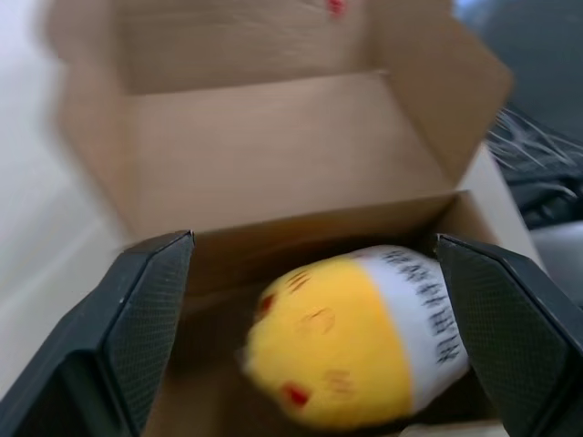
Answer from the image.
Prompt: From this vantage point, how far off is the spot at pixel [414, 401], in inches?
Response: That's 5.5 inches.

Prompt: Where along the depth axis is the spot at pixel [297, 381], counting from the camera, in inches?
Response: It's about 5.5 inches away.

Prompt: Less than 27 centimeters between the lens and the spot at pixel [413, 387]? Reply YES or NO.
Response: YES.

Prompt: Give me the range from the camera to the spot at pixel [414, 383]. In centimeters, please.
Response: Somewhere near 13.9 centimeters.

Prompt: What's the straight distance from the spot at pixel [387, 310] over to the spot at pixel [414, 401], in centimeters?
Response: I get 3.7 centimeters.

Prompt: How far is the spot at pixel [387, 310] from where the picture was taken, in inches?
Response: Somewhere near 5.7 inches.

